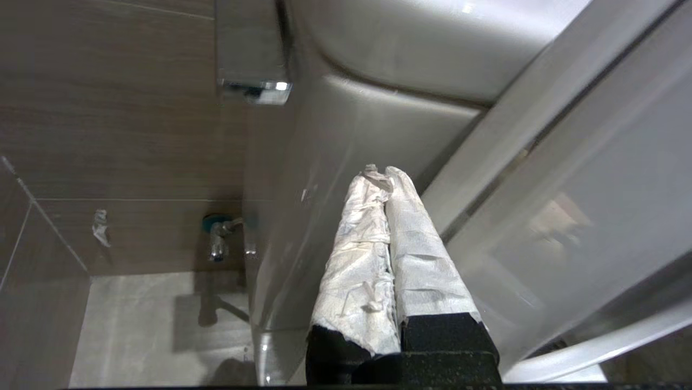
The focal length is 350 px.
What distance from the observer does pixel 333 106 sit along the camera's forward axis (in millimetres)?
119

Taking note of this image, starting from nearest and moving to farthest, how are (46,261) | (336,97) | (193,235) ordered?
(336,97) → (46,261) → (193,235)

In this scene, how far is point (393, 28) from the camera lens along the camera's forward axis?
0.095 metres

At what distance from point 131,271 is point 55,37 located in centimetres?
49.3

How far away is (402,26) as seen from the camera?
0.312ft

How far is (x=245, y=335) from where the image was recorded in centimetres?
69.9

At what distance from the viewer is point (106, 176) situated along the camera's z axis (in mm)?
459

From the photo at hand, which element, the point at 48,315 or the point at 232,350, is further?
the point at 232,350

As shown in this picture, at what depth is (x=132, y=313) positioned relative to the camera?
2.176 feet

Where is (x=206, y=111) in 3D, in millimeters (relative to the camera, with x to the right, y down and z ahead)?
(-163, -106, 407)

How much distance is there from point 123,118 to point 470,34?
0.412m

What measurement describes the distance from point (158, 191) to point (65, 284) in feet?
0.805

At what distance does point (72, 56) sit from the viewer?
1.057 feet

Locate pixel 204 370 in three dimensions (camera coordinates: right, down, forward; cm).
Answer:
(-26.2, 30.7, 64.1)

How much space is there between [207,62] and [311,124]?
283mm

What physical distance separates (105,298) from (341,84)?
2.462ft

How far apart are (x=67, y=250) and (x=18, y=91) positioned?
324 mm

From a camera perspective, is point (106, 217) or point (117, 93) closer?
point (117, 93)

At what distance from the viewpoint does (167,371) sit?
0.625 m

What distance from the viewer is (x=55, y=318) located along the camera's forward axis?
531mm

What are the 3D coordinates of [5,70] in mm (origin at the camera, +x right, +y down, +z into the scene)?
(-314, -123, 321)

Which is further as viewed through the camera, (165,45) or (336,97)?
(165,45)

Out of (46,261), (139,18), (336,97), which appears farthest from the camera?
(46,261)
